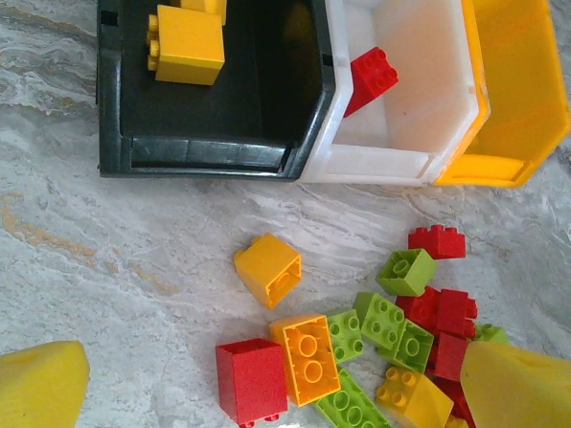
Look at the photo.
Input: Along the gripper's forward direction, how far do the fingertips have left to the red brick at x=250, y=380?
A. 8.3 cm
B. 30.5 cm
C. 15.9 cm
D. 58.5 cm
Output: A.
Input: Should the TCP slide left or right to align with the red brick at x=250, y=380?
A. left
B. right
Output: A.
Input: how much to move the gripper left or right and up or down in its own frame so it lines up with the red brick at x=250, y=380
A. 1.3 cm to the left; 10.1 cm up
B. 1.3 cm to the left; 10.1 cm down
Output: B.
